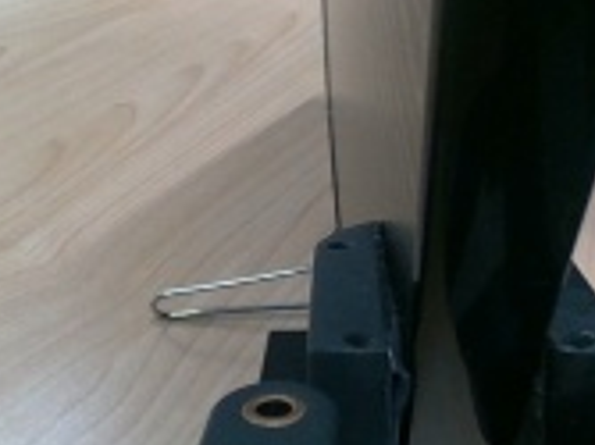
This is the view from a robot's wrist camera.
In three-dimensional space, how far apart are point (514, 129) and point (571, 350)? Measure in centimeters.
approx. 2.7 centimeters
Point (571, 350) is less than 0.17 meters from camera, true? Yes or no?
yes
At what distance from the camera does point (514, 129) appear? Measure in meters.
approx. 0.061 meters
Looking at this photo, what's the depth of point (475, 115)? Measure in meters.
approx. 0.061 meters
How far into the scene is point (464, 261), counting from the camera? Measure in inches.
approx. 2.8 inches
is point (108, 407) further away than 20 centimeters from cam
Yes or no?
yes
